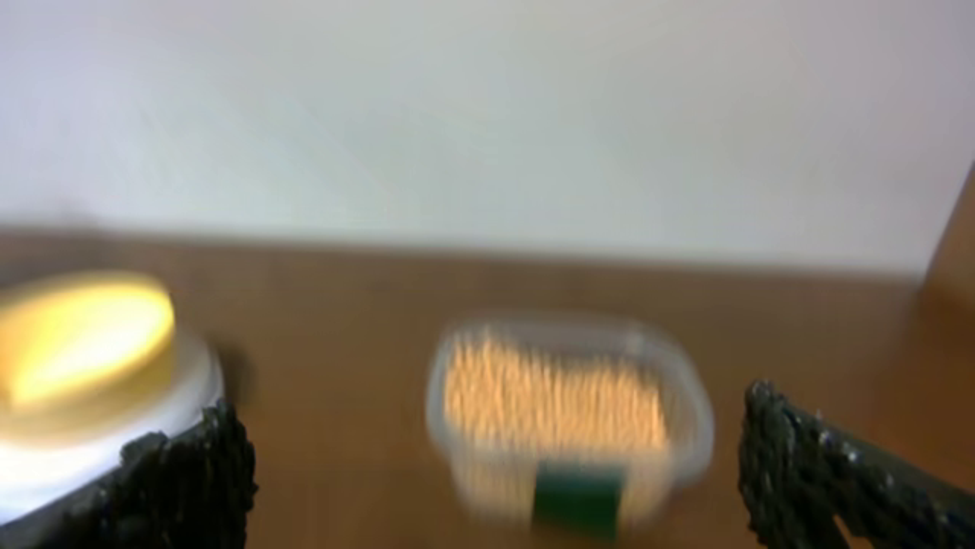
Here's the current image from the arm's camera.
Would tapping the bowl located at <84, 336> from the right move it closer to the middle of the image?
no

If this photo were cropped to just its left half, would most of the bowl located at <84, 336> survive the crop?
yes

